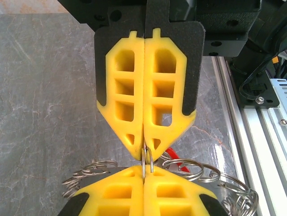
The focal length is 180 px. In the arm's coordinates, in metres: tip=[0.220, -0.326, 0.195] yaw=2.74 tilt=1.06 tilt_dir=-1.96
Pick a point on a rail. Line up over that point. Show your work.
Rail: pixel (260, 135)
Going straight down, the gripper lands at: (149, 209)
Offset right in the picture ≈ 0.189 m
Offset up in the picture ≈ 0.107 m
Picture right, in the arm's axes = (cos(yaw), sin(yaw)) = (cos(2.74), sin(2.74)) = (-0.920, 0.391)
Picture up, in the arm's axes = (-sin(yaw), cos(yaw)) = (-0.391, -0.920)
Move = offset right * picture right + offset up * picture up = 0.189 * (-0.920, 0.391) + 0.107 * (-0.391, -0.920) = (-0.216, -0.025) m
New position = tip + move = (0.220, -0.326) + (-0.216, -0.025) = (0.004, -0.351) m
Distance to move = sqrt((-0.216)^2 + (-0.025)^2) = 0.217 m
Lined up before the move (within 0.02 m)? 0.217 >= 0.02, so no
